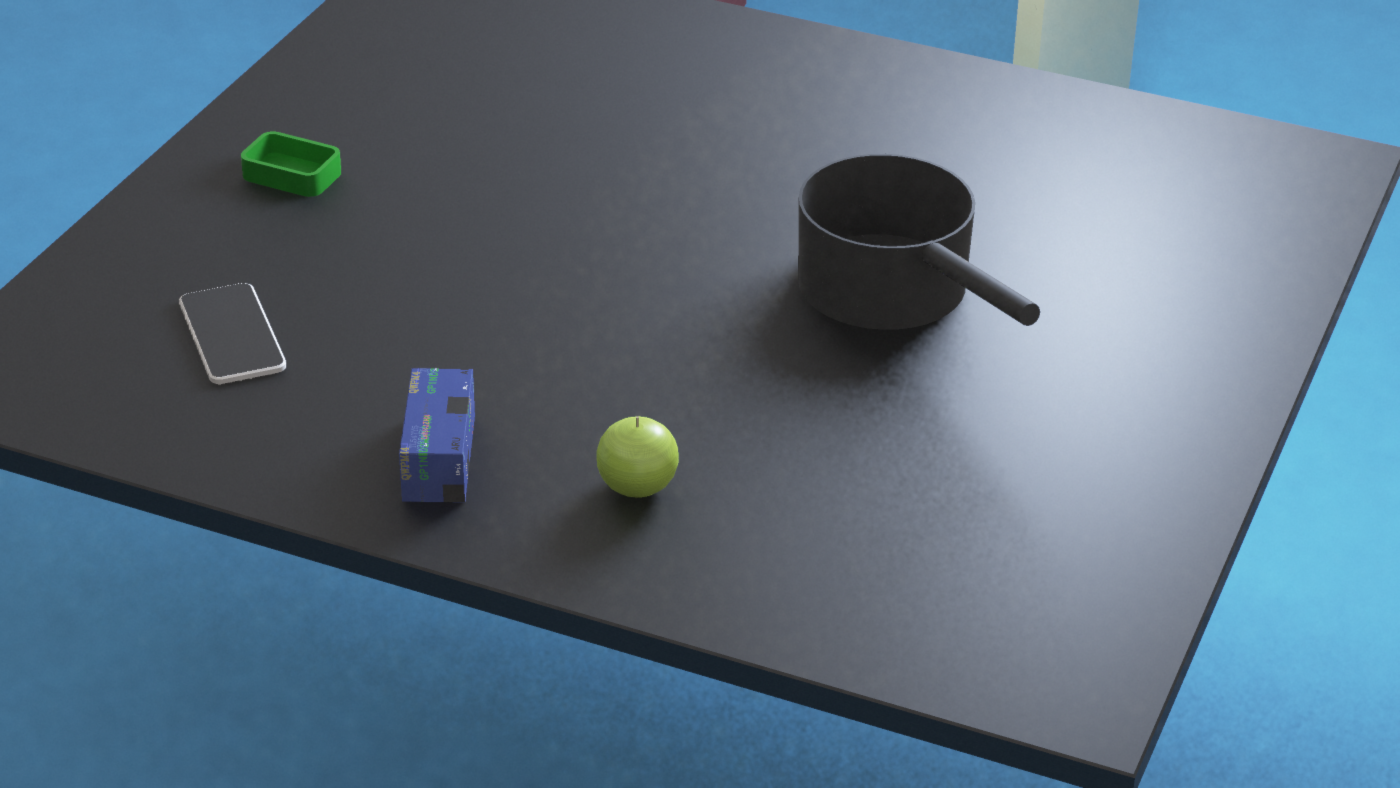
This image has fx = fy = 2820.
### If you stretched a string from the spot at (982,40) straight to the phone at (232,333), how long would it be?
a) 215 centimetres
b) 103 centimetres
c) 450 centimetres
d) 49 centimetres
a

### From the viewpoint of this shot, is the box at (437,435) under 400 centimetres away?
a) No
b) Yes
b

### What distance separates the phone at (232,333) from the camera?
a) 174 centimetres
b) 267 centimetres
b

